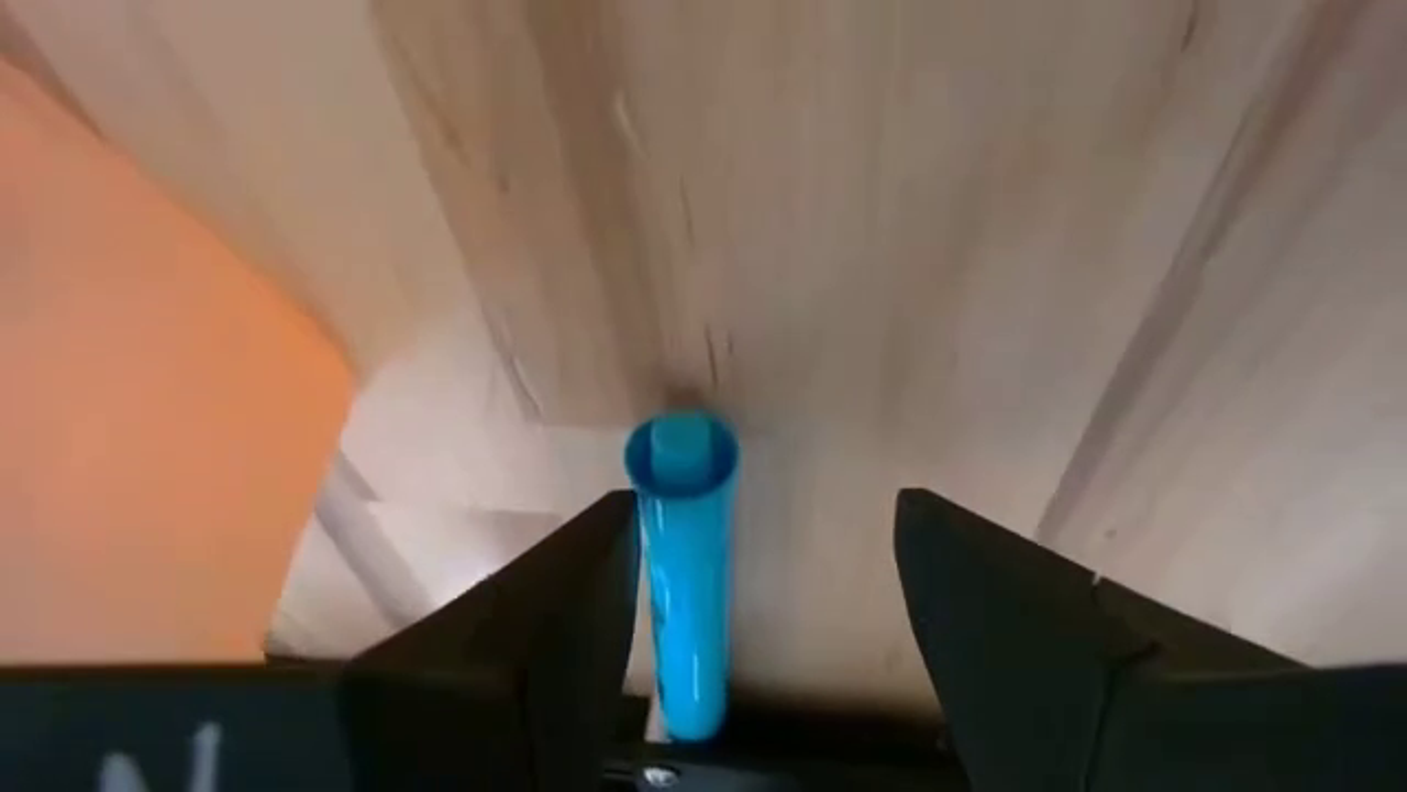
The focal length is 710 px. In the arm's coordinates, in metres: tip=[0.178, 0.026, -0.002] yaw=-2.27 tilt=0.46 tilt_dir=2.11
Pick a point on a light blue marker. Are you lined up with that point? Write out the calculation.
Light blue marker: pixel (682, 449)
Going straight down, the gripper lands at: (786, 431)
Gap right in the picture ≈ -0.016 m
Gap up in the picture ≈ 0.008 m, after correcting for the viewing angle (in raw pixels, the point is below the landing spot)
Picture right, in the arm's axes = (cos(yaw), sin(yaw)) = (cos(-2.27), sin(-2.27)) = (-0.644, -0.765)
Picture up, in the arm's axes = (-sin(yaw), cos(yaw)) = (0.765, -0.644)
Move = gap right × picture right + gap up × picture up = -0.016 × (-0.644, -0.765) + 0.008 × (0.765, -0.644) = (0.016, 0.007) m
Goal = tip + move = (0.178, 0.026) + (0.016, 0.007) = (0.194, 0.033) m
Distance to move = √(0.016² + 0.007²) = 0.017 m
Lined up (within 0.02 m)? 0.017 < 0.02, so yes
